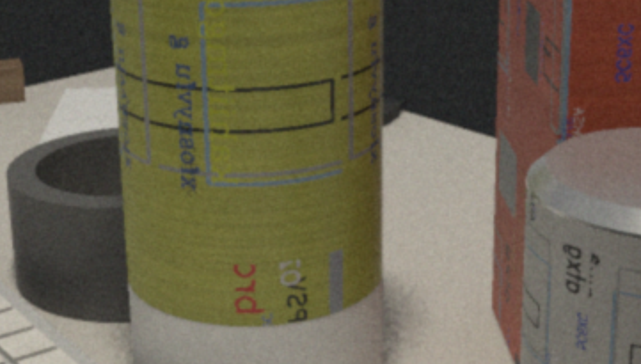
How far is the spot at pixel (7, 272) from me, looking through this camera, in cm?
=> 53.8 cm.
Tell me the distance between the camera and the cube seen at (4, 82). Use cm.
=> 76.6 cm.
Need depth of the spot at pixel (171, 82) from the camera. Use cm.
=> 38.0 cm.
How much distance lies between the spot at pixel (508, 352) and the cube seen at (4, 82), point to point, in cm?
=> 41.2 cm.
